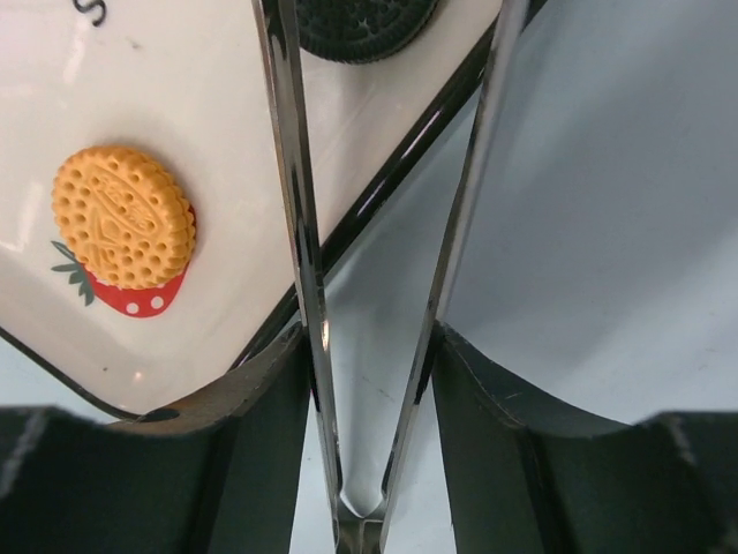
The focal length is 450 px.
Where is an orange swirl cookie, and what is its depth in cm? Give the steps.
Pixel: (123, 218)
Edges: (80, 152), (166, 280)
Apparent size = sqrt((166 - 80)^2 + (280 - 152)^2) = 154 px
Real size: about 4.7 cm
Depth = focal length * real size / apparent size = 450 * 4.7 / 154 = 13.7 cm
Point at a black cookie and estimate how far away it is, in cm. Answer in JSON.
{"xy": [349, 31], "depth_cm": 11.2}
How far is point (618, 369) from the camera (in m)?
0.14
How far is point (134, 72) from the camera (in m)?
0.14
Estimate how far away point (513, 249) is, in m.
0.14
